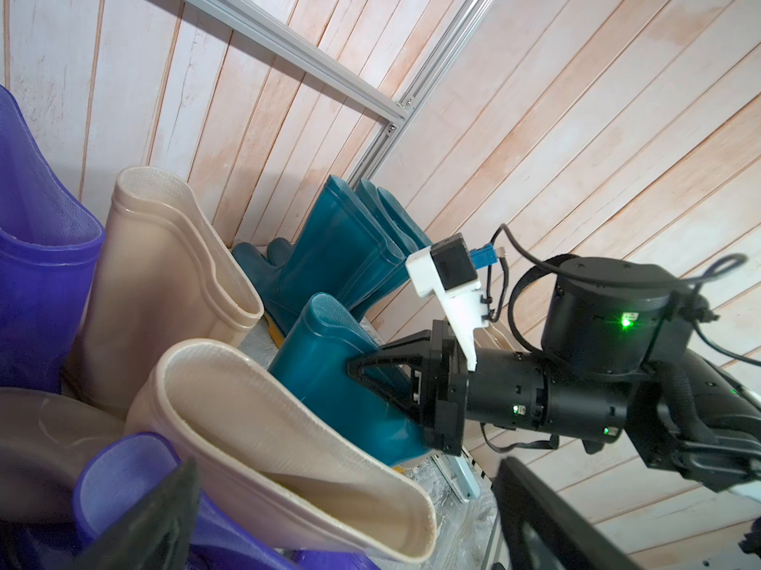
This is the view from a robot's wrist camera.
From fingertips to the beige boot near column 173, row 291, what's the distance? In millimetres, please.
Approximately 230 millimetres.
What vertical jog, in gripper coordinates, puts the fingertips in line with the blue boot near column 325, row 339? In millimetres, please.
The up/down offset of the blue boot near column 325, row 339 from the tool axis, in the gripper frame, is 63 millimetres down.
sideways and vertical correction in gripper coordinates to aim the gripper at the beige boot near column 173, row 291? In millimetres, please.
Move 145 millimetres to the left and 32 millimetres down.
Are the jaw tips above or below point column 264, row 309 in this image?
In the image, the jaw tips are below point column 264, row 309.
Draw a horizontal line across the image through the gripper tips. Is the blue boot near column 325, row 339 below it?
No.
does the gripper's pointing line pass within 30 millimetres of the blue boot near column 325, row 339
no
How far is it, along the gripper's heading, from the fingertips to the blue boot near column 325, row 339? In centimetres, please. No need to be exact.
Close to 15 centimetres.
